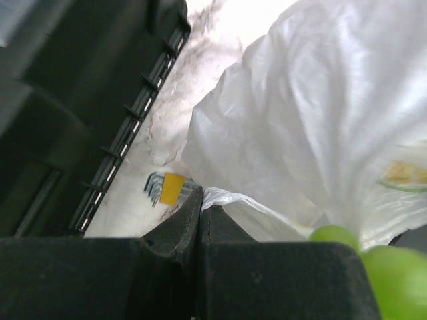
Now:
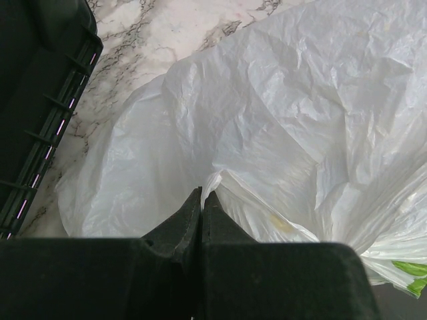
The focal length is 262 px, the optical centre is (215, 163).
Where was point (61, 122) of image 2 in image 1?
[149, 100]
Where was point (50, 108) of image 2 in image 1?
[142, 86]
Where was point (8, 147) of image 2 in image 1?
[110, 118]
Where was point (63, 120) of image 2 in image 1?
[151, 98]
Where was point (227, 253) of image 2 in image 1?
on the gripper
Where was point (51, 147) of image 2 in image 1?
[138, 121]
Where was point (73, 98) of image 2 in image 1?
[161, 78]
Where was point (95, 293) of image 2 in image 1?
on the gripper
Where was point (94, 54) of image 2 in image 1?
[182, 38]
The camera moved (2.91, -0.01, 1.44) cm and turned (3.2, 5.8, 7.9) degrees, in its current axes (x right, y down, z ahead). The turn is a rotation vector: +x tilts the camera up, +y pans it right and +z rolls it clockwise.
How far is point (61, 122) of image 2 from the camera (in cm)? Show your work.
Same point in image 1: (149, 100)
Lens distortion: small
With the camera's turn undone = (149, 100) rotated by (-3.2, -5.8, -7.9) degrees = (114, 125)
Parallax in x = 114 − 61 = 53 px
Pixels from centre = 114 − 215 = -101 px
Depth = (focal length × move right − pixels from centre × move ahead) ÷ parallax = (262 × 2.91 − (-101) × 1.44) ÷ 53 = (762.42 − (-145.44)) ÷ 53 = 907.86 ÷ 53 = 17.1 cm
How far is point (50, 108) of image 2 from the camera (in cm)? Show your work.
Same point in image 1: (142, 86)
Lens distortion: small
With the camera's turn undone = (142, 86) rotated by (-3.2, -5.8, -7.9) degrees = (105, 112)
Parallax in x = 105 − 50 = 55 px
Pixels from centre = 105 − 215 = -110 px
Depth = (focal length × move right − pixels from centre × move ahead) ÷ parallax = (262 × 2.91 − (-110) × 1.44) ÷ 55 = (762.42 − (-158.4)) ÷ 55 = 920.82 ÷ 55 = 16.7 cm
